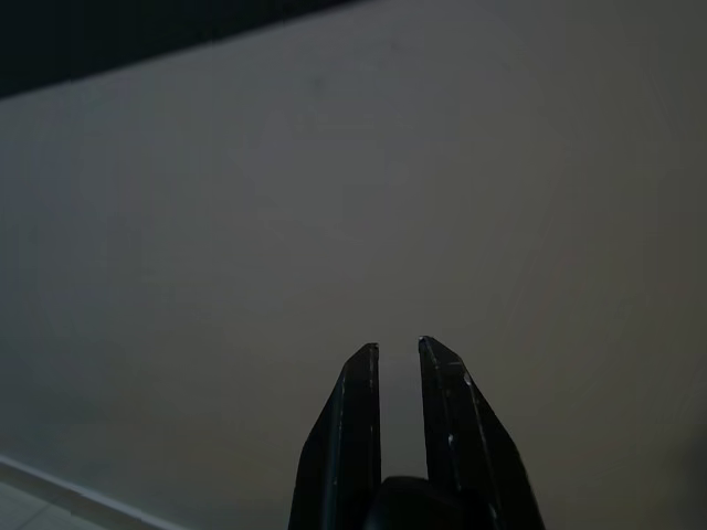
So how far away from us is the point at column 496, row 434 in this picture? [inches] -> 3.1in.
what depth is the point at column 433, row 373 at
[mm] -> 91mm.
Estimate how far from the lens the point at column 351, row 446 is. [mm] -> 72mm.
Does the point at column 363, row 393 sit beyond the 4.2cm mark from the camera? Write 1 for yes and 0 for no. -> 1
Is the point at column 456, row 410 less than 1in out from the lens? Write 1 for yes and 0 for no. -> 0
